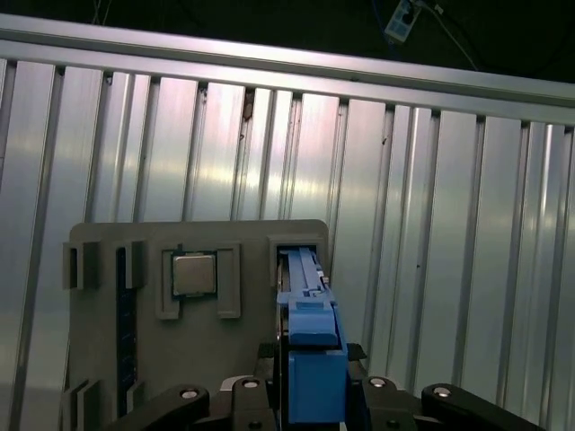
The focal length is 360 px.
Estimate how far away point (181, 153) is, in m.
0.297
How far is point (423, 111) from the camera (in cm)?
30.3
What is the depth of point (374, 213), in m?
0.301
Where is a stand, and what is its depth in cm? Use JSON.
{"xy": [109, 242], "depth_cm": 28.3}
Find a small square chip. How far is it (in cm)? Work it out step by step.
Position in the image: (193, 275)
Endpoints: (172, 274), (216, 274)
Apparent size = 216 − 172 = 44 px
Physical size ≈ 3.3 cm
Distance = focal length × physical size / apparent size = 360 × 3.3 / 44 = 27.0 cm
